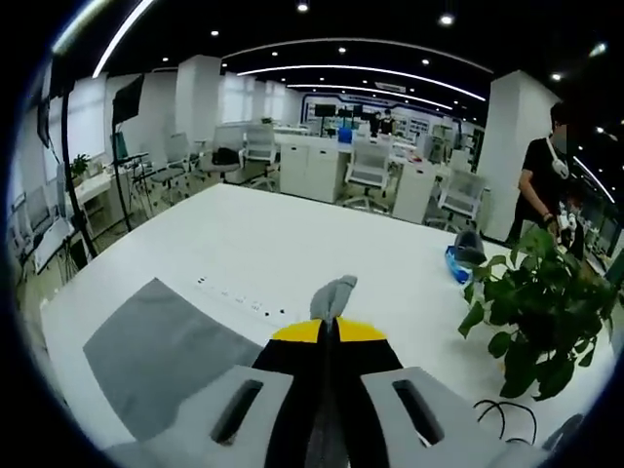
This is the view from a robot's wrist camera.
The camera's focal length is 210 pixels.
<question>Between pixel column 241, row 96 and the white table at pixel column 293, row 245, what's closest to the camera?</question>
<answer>the white table at pixel column 293, row 245</answer>
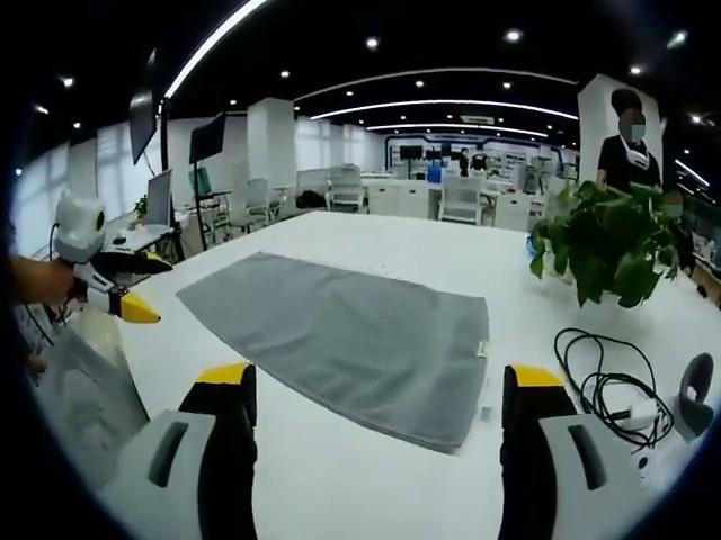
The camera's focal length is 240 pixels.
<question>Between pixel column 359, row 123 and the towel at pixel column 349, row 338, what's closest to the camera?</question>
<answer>the towel at pixel column 349, row 338</answer>
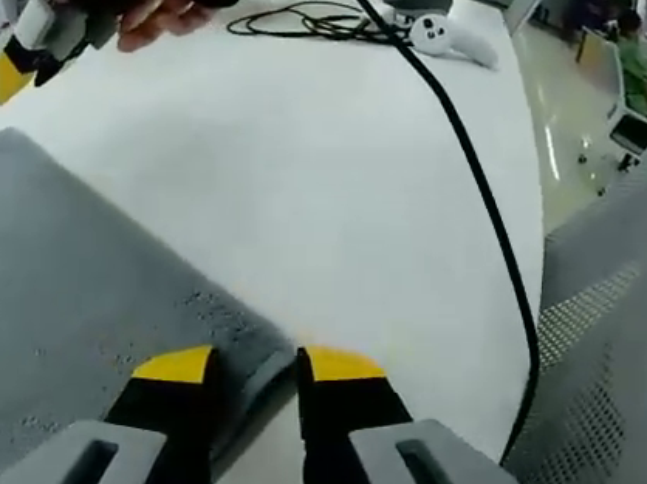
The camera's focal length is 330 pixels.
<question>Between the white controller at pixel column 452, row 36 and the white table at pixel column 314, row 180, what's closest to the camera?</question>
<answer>the white table</answer>
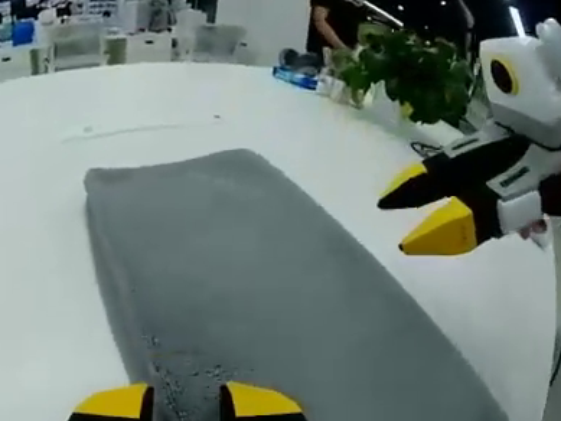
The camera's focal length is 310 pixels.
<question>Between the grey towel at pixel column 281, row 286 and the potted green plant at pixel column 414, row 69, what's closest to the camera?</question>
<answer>the grey towel</answer>
